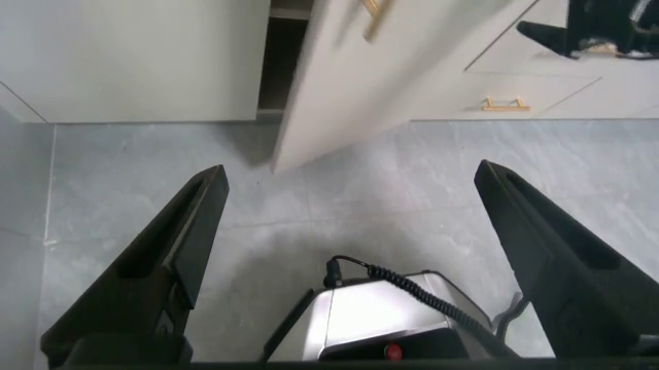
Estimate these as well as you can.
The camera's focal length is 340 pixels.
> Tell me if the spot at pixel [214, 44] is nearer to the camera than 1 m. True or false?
true
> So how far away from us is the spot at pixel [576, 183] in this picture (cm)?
106.6 cm
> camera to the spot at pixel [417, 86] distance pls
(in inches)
24.4 in
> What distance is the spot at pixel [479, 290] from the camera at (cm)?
89.4 cm
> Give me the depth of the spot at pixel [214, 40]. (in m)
0.447 m
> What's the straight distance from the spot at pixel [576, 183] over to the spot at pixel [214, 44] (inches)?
44.7 in
